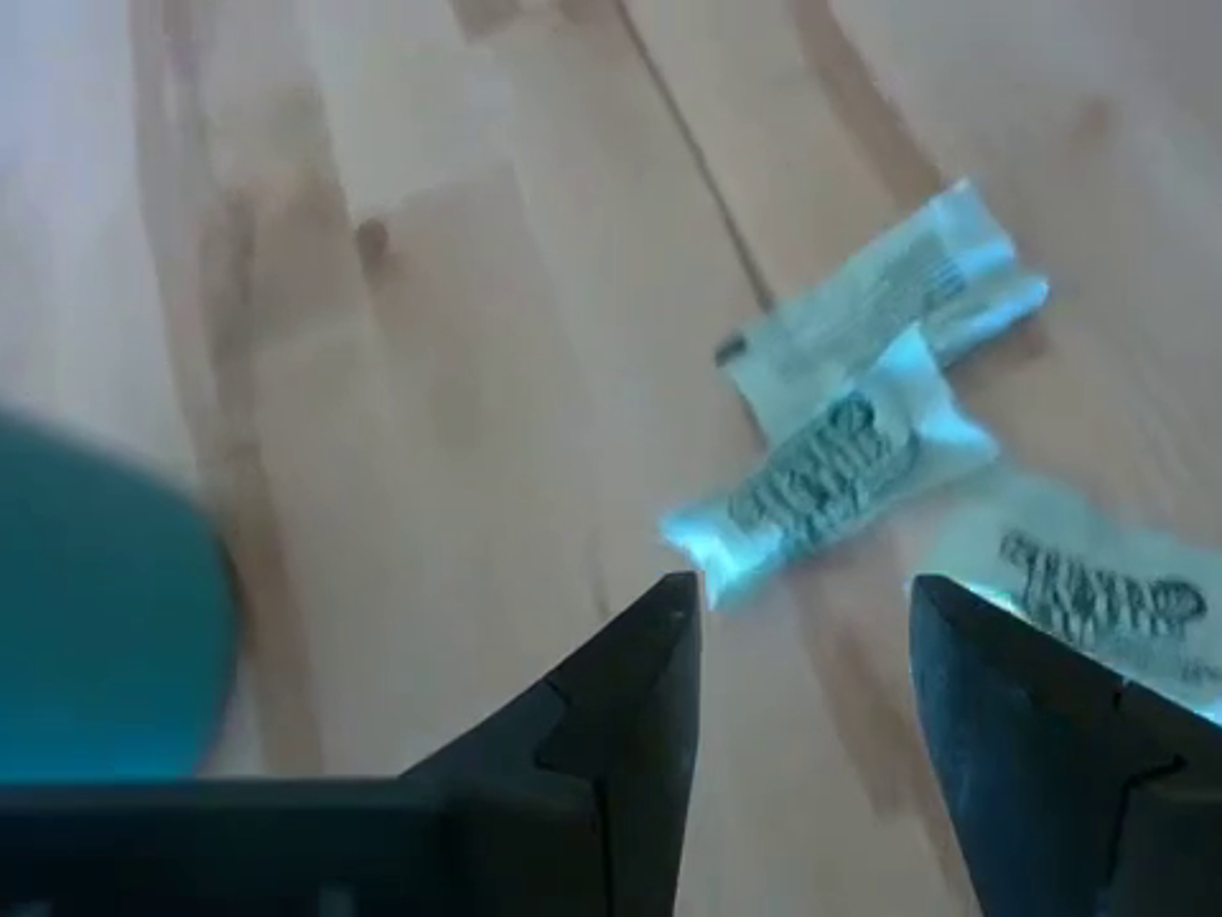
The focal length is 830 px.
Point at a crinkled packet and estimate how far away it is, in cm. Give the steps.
Pixel: (938, 276)
Edges: (749, 406), (1010, 238)
Size in pixels = sqrt((1010 - 749)^2 + (406 - 238)^2) = 310 px
Real size: about 6.0 cm
Distance from the camera = focal length * real size / size in pixels = 830 * 6.0 / 310 = 16.1 cm
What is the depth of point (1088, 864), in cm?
6.4
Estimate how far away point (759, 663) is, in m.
0.148
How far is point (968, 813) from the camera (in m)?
0.087
